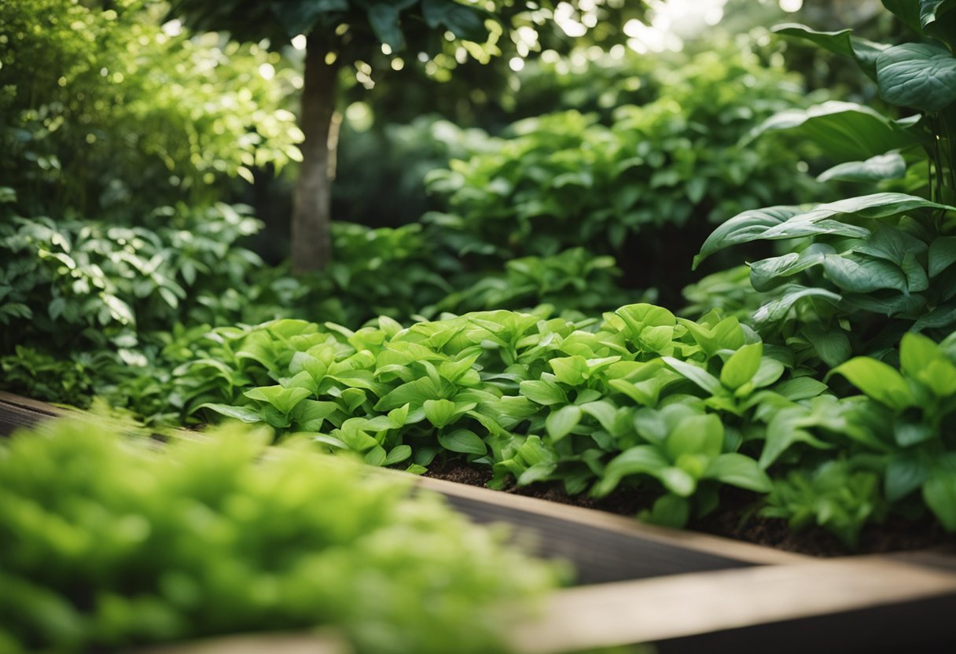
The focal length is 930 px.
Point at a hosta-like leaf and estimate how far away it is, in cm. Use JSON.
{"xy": [810, 220], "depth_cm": 137.4}
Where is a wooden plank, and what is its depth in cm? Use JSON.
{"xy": [606, 538], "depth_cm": 110.0}
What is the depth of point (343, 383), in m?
1.47
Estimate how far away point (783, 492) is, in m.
1.16
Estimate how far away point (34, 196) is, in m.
1.95
